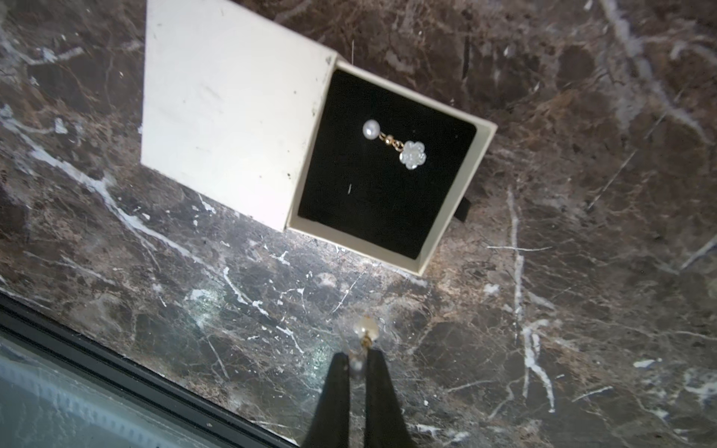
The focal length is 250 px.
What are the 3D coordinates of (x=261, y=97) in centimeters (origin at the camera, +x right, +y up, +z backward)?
(-4.0, 4.9, -10.5)

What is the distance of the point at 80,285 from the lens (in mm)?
217

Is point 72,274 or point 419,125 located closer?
point 419,125

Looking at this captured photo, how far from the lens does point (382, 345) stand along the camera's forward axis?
0.19 m

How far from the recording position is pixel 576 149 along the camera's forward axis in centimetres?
12.9

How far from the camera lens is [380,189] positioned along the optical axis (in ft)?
0.42

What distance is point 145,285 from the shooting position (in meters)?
0.21

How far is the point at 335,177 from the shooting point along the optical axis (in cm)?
12.7

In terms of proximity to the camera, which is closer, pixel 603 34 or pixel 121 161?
pixel 603 34

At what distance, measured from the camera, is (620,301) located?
0.504ft

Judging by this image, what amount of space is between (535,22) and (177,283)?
0.900 feet

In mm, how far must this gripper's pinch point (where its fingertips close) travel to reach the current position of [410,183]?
80

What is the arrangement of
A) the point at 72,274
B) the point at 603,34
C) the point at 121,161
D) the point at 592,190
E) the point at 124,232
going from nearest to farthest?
the point at 603,34, the point at 592,190, the point at 121,161, the point at 124,232, the point at 72,274

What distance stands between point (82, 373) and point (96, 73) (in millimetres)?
289

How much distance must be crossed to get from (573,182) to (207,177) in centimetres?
18.9

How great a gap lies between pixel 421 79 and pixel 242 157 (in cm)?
9.5

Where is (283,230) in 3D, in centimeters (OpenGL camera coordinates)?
(-3.7, -0.4, -12.6)

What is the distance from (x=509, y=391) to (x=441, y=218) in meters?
0.16

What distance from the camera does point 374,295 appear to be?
17.8cm

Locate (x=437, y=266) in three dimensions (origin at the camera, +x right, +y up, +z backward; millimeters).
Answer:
(52, -26, -163)

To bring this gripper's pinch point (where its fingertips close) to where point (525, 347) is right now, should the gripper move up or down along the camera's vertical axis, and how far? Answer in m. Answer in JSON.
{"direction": "down", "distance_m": 0.030}

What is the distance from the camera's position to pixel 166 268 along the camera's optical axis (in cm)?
19.7

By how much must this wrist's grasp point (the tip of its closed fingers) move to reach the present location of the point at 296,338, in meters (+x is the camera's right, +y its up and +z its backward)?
(-0.050, -0.037, -0.108)

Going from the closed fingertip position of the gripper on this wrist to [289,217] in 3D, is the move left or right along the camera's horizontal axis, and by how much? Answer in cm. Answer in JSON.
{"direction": "left", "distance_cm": 3.4}

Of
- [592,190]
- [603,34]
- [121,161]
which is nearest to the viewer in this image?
[603,34]

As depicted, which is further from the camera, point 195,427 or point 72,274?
point 195,427

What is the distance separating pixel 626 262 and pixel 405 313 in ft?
0.43
